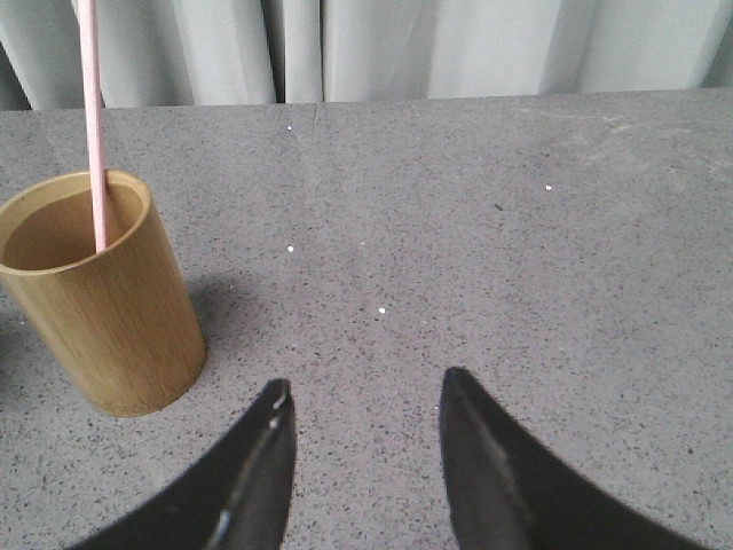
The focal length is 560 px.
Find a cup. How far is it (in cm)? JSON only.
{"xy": [112, 314], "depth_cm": 28.4}
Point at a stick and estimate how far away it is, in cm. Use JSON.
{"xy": [89, 111], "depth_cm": 30.4}
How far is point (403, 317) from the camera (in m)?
0.399
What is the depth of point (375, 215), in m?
0.480
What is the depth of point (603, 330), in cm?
38.5
